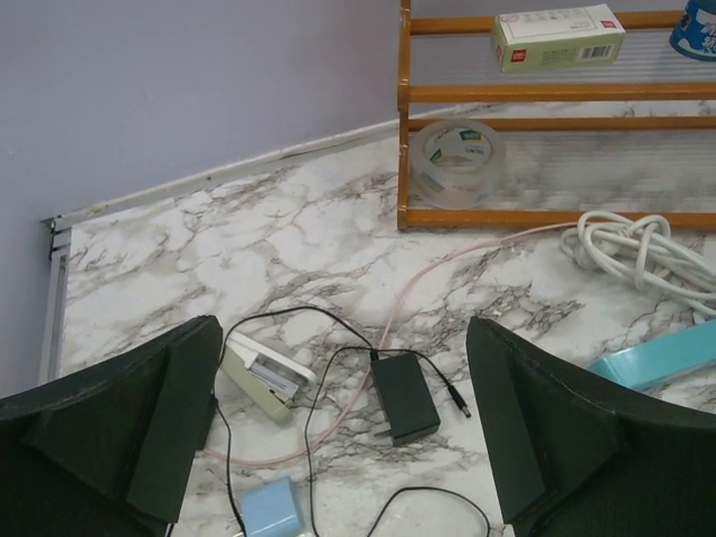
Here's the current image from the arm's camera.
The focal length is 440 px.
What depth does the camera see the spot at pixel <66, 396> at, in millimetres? 79mm
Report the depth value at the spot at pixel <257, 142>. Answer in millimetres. 612mm
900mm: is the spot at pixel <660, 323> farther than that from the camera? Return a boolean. false
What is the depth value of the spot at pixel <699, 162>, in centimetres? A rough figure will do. 56cm
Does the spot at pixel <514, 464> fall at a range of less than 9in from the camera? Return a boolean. true
